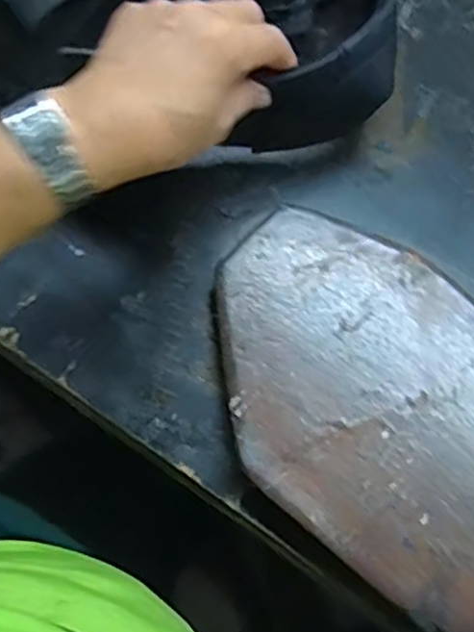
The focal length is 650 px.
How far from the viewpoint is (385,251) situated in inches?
16.36

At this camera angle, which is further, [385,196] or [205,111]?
[385,196]

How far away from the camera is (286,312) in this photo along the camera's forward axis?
40.1cm

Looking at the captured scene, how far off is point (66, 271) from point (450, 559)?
0.943ft

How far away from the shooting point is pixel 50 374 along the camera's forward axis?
1.315 ft

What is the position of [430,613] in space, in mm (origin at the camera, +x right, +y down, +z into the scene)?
(103, 158, 346)

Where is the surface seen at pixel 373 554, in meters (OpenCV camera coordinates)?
(0.074, 0.131, 0.355)

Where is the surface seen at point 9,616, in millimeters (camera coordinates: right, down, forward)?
(-115, 151, 323)

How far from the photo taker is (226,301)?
40.2cm

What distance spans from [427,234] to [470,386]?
4.58 inches

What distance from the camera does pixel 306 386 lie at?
15.18 inches

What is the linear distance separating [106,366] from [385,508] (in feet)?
0.610

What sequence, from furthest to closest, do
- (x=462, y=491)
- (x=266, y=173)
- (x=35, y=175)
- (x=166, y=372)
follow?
1. (x=266, y=173)
2. (x=166, y=372)
3. (x=462, y=491)
4. (x=35, y=175)

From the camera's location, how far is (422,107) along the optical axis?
1.558 feet

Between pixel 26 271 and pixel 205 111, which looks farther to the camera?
pixel 26 271

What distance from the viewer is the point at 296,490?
0.361m

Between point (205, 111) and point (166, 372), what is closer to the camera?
point (205, 111)

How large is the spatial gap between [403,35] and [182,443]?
348mm

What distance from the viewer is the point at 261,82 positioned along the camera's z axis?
371mm

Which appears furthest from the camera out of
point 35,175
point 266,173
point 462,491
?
point 266,173

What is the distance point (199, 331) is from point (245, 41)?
0.174m

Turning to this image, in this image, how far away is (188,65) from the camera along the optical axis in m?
0.311

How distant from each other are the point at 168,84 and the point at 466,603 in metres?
0.308
